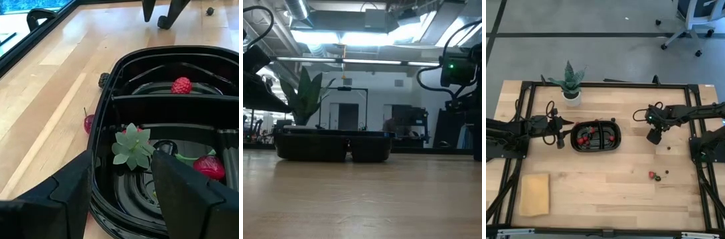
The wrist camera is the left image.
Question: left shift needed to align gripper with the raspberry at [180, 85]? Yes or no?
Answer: no

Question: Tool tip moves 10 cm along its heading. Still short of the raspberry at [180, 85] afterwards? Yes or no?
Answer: yes

